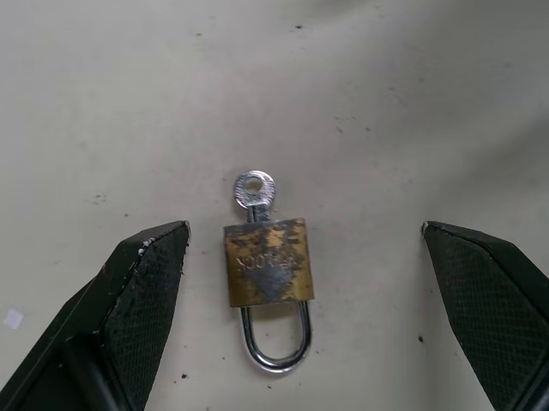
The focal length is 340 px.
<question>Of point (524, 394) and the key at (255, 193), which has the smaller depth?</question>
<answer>point (524, 394)</answer>
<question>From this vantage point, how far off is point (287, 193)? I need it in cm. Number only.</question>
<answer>10.5</answer>
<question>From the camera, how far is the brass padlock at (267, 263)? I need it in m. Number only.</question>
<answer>0.093</answer>
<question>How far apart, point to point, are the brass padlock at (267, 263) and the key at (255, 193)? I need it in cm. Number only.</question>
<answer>2.3</answer>
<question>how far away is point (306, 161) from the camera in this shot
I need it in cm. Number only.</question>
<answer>10.7</answer>
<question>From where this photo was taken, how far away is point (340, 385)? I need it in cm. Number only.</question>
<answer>9.2</answer>
